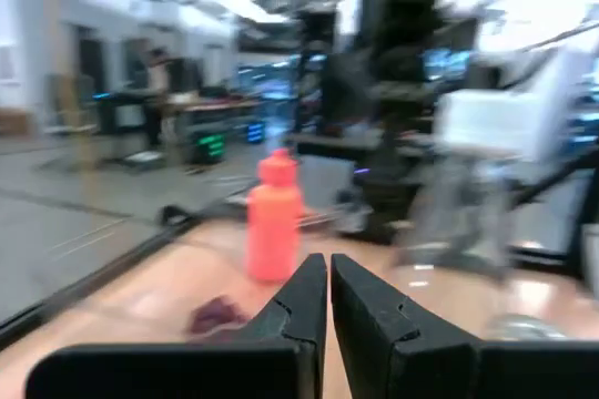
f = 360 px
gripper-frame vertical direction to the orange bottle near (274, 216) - down
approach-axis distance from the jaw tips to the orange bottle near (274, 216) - 39 centimeters
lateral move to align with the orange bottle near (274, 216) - left by 4 centimeters
